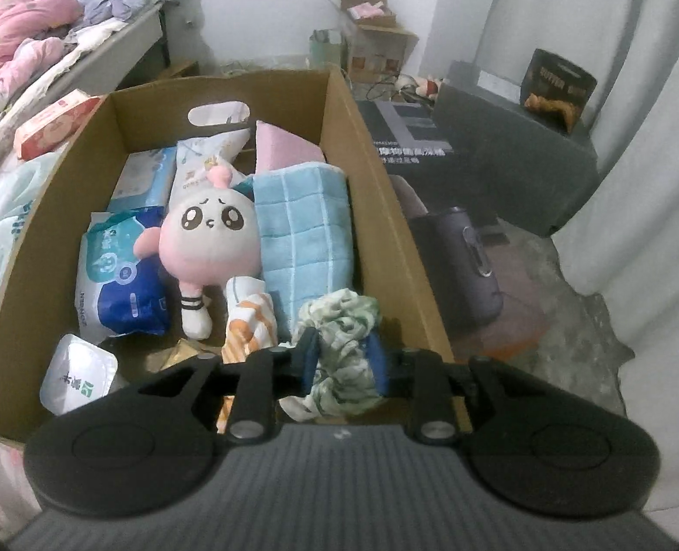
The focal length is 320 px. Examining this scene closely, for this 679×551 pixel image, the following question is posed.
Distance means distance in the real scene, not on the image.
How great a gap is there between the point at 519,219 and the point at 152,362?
3.616 feet

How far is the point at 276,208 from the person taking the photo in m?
0.242

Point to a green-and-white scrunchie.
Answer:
(337, 315)

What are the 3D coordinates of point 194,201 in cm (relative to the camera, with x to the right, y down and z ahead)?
(-11.3, -5.6, 22.9)

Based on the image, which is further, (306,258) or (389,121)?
(389,121)

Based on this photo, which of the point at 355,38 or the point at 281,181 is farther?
the point at 355,38

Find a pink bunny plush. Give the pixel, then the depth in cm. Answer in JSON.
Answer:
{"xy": [207, 237], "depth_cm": 22.1}

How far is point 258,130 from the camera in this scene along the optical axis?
1.032 feet

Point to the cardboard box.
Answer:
(382, 176)

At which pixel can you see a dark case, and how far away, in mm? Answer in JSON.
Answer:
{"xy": [511, 137], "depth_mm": 730}

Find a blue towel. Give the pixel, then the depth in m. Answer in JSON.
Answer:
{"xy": [302, 227], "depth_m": 0.236}

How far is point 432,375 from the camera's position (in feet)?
0.264

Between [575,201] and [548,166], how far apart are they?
0.557ft

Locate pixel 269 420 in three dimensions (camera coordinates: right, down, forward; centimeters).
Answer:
(-1.5, 3.1, 6.2)

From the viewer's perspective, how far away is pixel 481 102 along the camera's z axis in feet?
2.297

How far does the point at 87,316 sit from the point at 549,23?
4.837 ft

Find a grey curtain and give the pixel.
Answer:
(632, 211)

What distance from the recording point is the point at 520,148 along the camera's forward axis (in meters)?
0.743

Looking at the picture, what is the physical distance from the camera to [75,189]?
23.4cm

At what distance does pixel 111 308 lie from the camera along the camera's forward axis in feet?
0.685

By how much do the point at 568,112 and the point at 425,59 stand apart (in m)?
0.791

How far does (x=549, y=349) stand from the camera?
2.593 feet
